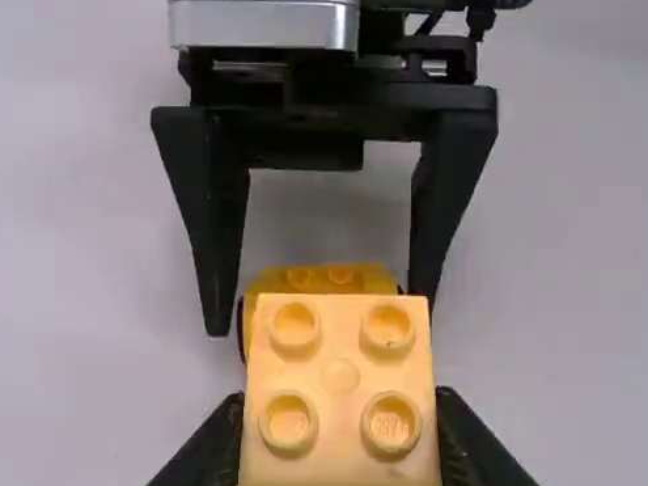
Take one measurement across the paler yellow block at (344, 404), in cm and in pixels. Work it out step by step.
Actual size ≈ 3.2 cm
Edge pixels: (245, 404), (435, 404)
Apparent size = 435 − 245 = 190 px
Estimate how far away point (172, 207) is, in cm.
25.0
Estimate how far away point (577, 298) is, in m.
0.215
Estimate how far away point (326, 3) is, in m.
0.107
